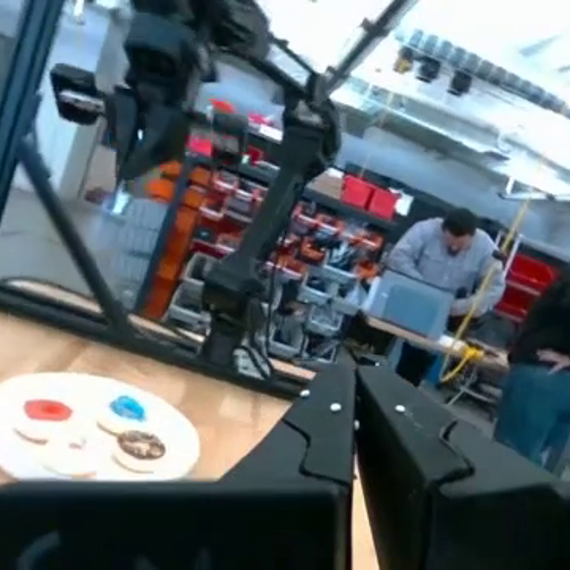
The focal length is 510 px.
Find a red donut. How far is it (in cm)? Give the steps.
Position in the image: (46, 414)
Edges: (24, 410), (70, 410)
Span in pixels = 70 - 24 = 46 px
Actual span ≈ 4.0 cm
Distance = focal length · actual span / span in pixels = 510 · 4.0 / 46 = 44.3 cm
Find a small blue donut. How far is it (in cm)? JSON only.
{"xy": [124, 407], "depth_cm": 51.9}
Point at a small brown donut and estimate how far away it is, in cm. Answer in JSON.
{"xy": [143, 448], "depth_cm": 46.3}
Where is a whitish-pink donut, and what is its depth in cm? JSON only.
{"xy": [76, 453], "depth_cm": 42.2}
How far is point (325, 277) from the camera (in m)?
2.298
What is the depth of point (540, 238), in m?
4.640
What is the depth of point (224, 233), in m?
2.353
